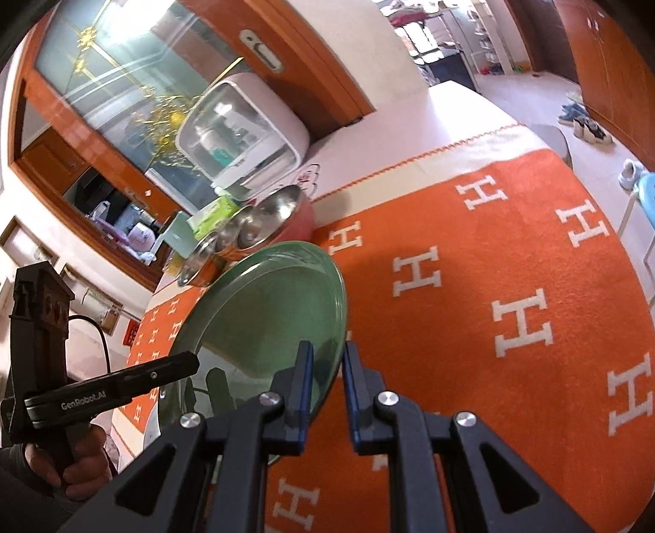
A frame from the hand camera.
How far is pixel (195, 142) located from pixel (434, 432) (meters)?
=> approximately 0.733 m
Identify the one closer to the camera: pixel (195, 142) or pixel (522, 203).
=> pixel (522, 203)
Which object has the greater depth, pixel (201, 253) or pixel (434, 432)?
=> pixel (201, 253)
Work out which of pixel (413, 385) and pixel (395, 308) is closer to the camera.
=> pixel (413, 385)
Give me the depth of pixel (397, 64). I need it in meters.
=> approximately 0.456 m
